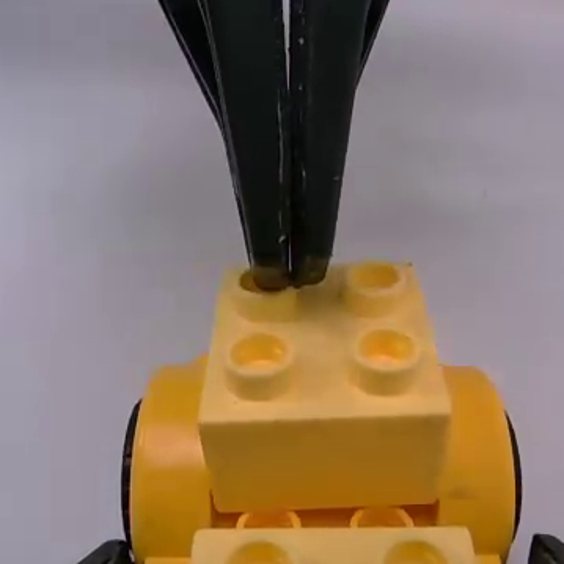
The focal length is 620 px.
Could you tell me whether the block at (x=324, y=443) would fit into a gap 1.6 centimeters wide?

No.

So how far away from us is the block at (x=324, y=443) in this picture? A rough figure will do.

I'd estimate 8 centimeters.

